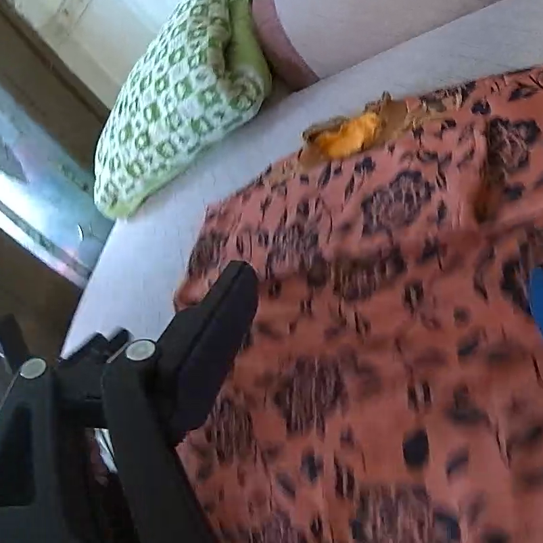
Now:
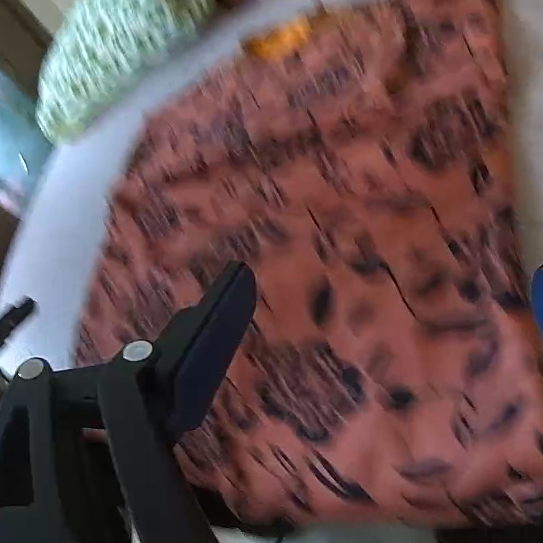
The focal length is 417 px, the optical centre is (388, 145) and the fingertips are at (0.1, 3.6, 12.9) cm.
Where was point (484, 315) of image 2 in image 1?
out of view
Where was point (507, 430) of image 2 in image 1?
out of view
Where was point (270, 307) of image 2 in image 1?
[360, 449]
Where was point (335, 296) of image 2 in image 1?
[431, 446]
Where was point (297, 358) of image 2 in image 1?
[389, 499]
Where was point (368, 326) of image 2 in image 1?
[466, 474]
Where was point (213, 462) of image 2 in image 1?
out of view
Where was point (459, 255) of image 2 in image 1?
out of view
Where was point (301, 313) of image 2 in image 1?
[393, 457]
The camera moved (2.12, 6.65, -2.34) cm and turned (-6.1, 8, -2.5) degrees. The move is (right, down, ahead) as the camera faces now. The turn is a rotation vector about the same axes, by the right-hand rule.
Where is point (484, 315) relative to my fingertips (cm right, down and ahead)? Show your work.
Match in image 1: out of view, so can't triangulate
Estimated depth ≈ 21.4 cm
Right of the camera ≈ 5.3 cm
Down from the camera ≈ 9.5 cm
From the fingertips = (right, down, depth) - fingertips = (5.3, 9.5, 21.4) - (0.1, 3.6, 12.9) = (5.2, 5.9, 8.5) cm
Between the fingers? no
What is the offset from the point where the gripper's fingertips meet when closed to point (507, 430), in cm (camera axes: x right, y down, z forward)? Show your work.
Match in image 1: out of view, so can't triangulate
Estimated depth ≈ 17.0 cm
Right of the camera ≈ 6.1 cm
Down from the camera ≈ 14.6 cm
From the fingertips = (right, down, depth) - fingertips = (6.1, 14.6, 17.0) - (0.1, 3.6, 12.9) = (6.0, 11.0, 4.1) cm
Between the fingers? no
